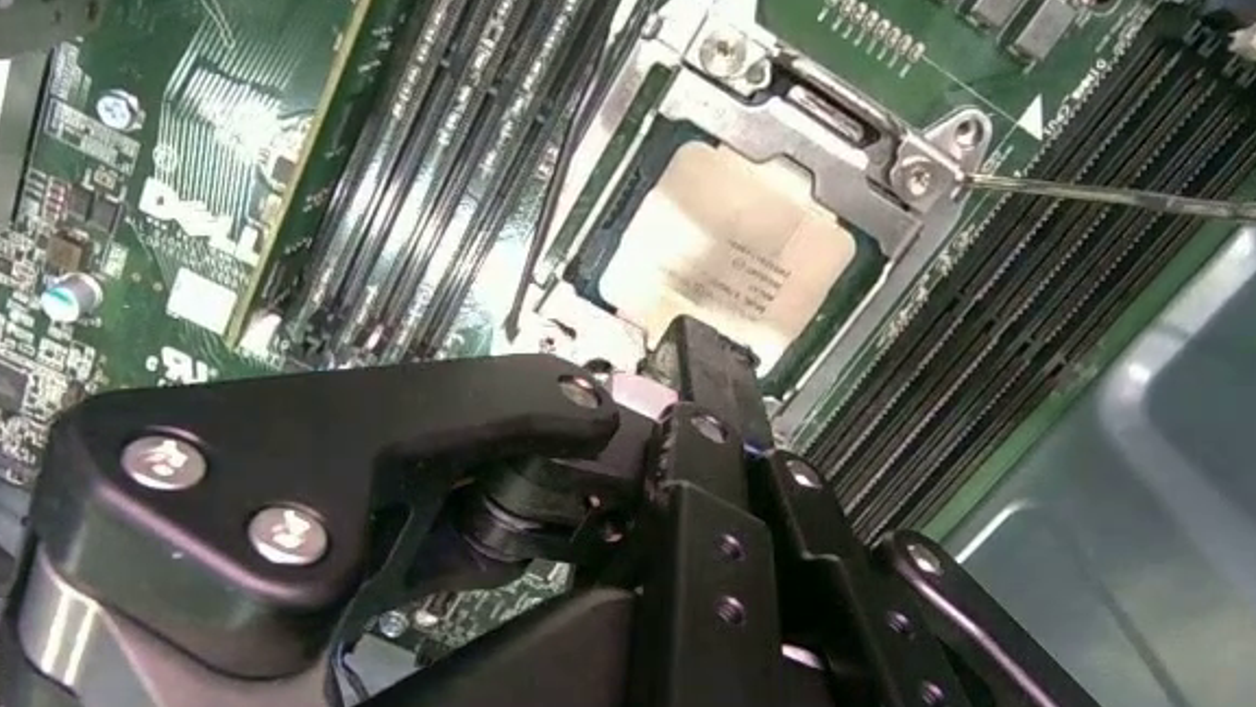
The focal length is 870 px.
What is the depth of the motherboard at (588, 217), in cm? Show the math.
Actual size ≈ 25.0 cm
Opposite edges: (14, 217), (1178, 217)
Size in the image = 1178 - 14 = 1164 px
Distance from the camera = focal length * actual size / size in the image = 870 * 25.0 / 1164 = 18.7 cm
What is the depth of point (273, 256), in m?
0.16
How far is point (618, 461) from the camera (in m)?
0.12
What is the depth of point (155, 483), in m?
0.07
